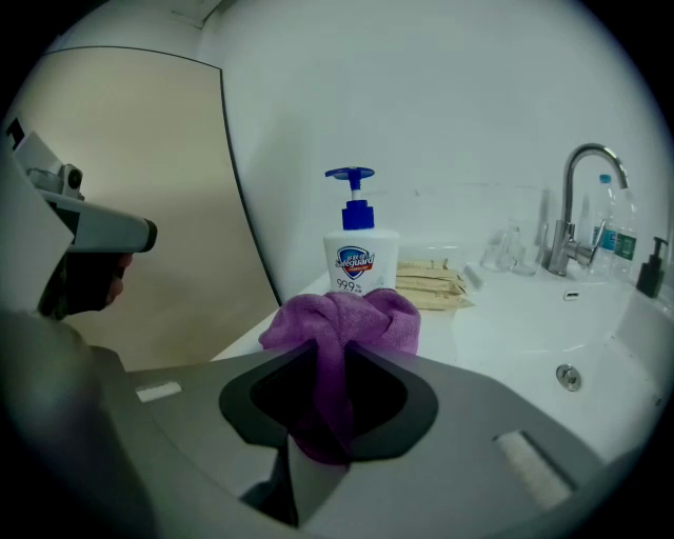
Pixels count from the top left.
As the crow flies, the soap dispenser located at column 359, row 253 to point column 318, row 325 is 0.069 metres.
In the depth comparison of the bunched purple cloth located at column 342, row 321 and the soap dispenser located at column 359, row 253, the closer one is the bunched purple cloth.
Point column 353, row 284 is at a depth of 0.147 metres.
